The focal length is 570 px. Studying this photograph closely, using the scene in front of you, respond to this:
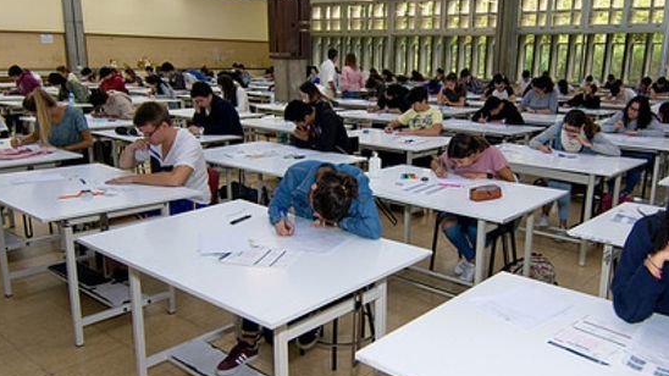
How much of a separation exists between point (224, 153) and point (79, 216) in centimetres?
222

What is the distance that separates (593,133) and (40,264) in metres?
4.86

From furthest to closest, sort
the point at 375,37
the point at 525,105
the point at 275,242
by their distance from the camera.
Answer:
the point at 375,37
the point at 525,105
the point at 275,242

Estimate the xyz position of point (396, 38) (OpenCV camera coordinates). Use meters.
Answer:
(2.05, -4.88, 18.99)

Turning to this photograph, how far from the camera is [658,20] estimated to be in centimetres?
1352

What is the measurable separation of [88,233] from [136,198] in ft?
1.23

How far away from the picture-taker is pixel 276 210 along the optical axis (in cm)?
302

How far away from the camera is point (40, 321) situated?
12.3 feet

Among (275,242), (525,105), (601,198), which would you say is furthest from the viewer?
(525,105)

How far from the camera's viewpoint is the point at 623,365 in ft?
5.31

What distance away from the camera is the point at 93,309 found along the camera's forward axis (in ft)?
12.9

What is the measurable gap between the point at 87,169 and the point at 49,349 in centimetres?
152

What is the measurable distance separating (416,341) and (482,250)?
176 centimetres

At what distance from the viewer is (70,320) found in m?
3.76

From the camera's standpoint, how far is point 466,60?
17472 millimetres

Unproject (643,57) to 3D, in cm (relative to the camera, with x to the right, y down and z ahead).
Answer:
(773, -324, 1406)

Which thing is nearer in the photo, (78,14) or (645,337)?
(645,337)

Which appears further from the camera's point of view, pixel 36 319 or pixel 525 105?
pixel 525 105

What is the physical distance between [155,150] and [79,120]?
5.26ft

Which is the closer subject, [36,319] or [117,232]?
[117,232]

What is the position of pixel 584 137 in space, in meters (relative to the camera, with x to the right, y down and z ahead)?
(2.27, -0.46, 5.10)

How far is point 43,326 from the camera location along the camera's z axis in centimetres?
367

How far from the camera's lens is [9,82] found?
15.2 metres
